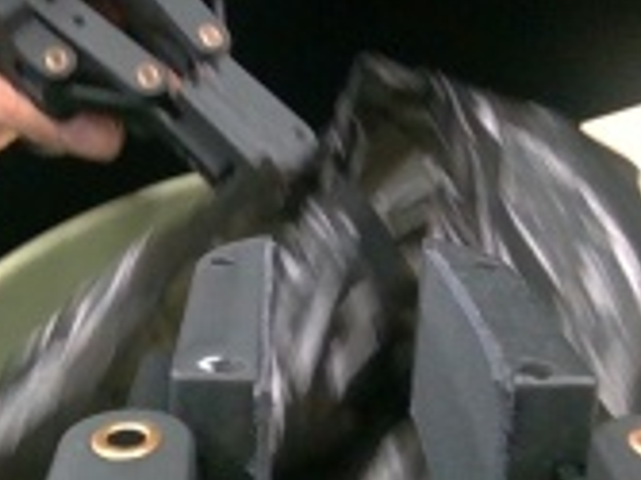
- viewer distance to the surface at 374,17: 121.6 centimeters
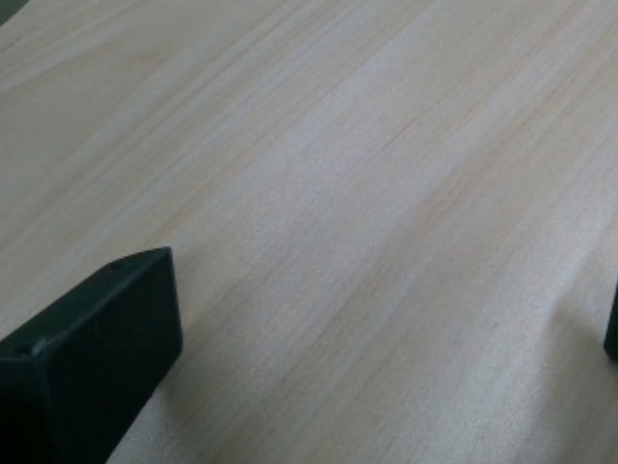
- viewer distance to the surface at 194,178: 12.2 centimeters
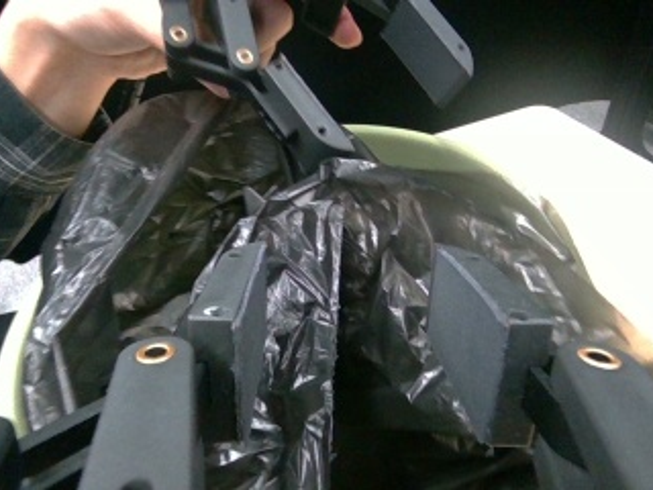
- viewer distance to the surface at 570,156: 51.6 centimeters
